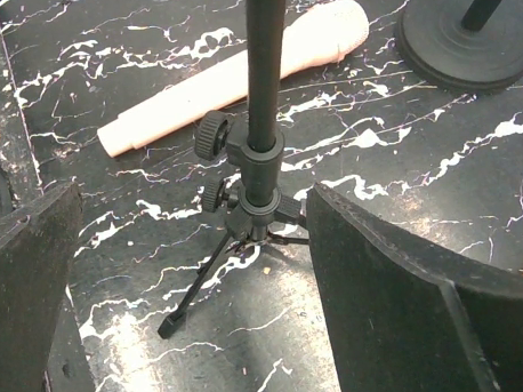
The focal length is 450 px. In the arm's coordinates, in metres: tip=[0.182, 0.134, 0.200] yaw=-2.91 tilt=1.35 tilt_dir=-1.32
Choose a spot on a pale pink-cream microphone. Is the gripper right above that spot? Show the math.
Pale pink-cream microphone: at (330, 29)
Going straight down, the gripper lands at: (218, 288)
Gap right in the picture ≈ 0.094 m
Gap up in the picture ≈ 0.186 m
Picture right, in the arm's axes = (cos(yaw), sin(yaw)) = (cos(-2.91), sin(-2.91)) = (-0.973, -0.230)
Picture up, in the arm's axes = (-sin(yaw), cos(yaw)) = (0.230, -0.973)
Move = gap right × picture right + gap up × picture up = 0.094 × (-0.973, -0.230) + 0.186 × (0.230, -0.973) = (-0.049, -0.203) m
Goal = tip + move = (0.182, 0.134) + (-0.049, -0.203) = (0.133, -0.069) m
Distance to move = √((-0.049)² + (-0.203)²) = 0.209 m
Lined up (within 0.02 m)? 0.209 ≥ 0.02, so no
